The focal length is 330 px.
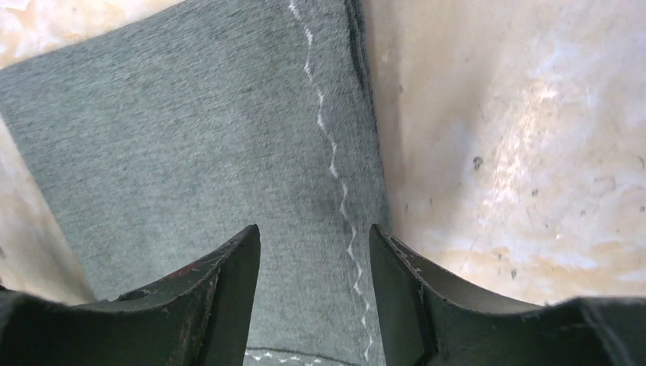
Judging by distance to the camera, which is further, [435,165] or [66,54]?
[66,54]

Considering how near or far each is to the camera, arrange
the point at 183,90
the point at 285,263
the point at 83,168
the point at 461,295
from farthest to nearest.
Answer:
the point at 83,168
the point at 285,263
the point at 183,90
the point at 461,295

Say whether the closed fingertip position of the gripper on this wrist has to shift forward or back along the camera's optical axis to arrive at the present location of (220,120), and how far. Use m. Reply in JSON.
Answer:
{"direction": "forward", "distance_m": 0.023}

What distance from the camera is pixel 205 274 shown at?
0.286 ft

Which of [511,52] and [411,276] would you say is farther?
[511,52]

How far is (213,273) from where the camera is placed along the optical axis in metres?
0.09

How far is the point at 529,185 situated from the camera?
13.3 cm

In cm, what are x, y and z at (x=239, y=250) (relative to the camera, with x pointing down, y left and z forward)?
(2.2, 2.8, 10.9)

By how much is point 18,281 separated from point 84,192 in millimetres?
207

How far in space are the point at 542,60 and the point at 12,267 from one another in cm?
46.7

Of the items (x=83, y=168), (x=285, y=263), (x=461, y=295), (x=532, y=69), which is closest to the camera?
(x=461, y=295)

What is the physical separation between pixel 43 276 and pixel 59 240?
0.07 metres

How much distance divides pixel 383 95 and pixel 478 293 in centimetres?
9.1

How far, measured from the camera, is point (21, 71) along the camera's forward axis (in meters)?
0.20

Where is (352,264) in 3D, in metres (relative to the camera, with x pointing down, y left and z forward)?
(0.044, -0.016, 0.180)

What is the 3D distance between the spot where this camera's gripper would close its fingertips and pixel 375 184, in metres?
0.04

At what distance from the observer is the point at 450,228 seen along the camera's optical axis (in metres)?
0.15

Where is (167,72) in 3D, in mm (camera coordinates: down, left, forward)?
(-59, 82, 171)

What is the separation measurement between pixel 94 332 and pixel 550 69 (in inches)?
5.78

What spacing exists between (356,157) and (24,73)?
0.705 feet

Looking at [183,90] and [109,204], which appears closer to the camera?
[183,90]

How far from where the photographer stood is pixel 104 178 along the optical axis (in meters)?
0.22

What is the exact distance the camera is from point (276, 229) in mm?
188

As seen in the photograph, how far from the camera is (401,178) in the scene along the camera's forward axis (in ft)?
0.50

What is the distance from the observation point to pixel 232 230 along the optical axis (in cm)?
20.0

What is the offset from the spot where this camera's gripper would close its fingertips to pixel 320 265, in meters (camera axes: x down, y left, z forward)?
(0.025, -0.002, 0.039)

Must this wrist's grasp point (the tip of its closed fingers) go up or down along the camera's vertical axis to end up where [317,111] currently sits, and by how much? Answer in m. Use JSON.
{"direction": "up", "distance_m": 0.054}
